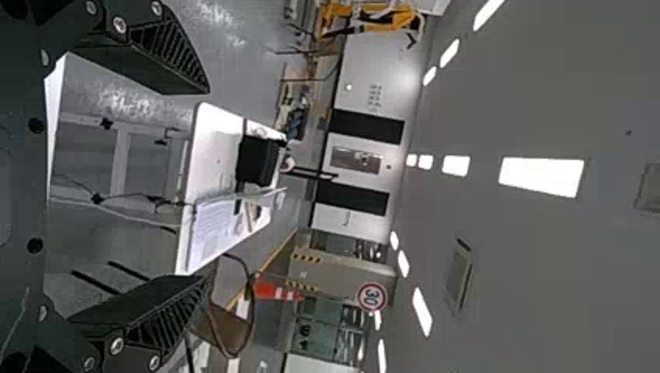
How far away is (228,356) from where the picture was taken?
1.92m

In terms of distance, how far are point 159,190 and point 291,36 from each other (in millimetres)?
3169

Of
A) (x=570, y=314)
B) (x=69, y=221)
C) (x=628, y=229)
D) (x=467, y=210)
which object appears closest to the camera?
(x=69, y=221)

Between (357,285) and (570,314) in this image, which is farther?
(357,285)

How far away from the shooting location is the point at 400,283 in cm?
737.3

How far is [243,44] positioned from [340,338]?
9.50 metres

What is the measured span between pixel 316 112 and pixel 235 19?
4.04 m

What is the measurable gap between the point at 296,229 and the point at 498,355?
665.9 cm

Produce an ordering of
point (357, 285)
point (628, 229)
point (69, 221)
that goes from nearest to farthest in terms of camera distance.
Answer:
point (69, 221), point (628, 229), point (357, 285)

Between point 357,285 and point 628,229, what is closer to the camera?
point 628,229

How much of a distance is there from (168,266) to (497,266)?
114.06 inches

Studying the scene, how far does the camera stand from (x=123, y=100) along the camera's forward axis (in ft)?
5.59

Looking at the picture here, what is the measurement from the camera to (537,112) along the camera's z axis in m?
3.06

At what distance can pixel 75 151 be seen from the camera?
4.855ft

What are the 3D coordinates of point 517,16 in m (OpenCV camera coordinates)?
(2.242, -2.032, 3.998)

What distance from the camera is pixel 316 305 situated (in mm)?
10365

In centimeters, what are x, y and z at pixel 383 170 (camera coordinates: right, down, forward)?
(157.2, -44.7, 997.5)

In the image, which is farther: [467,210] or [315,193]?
[315,193]

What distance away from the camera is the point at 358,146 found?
1000.6 cm

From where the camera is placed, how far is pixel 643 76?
1.93 m

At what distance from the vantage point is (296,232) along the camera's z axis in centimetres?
922.3

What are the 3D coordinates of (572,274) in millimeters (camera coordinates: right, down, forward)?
(1570, 581, 2168)

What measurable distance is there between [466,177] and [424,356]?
8.675 feet
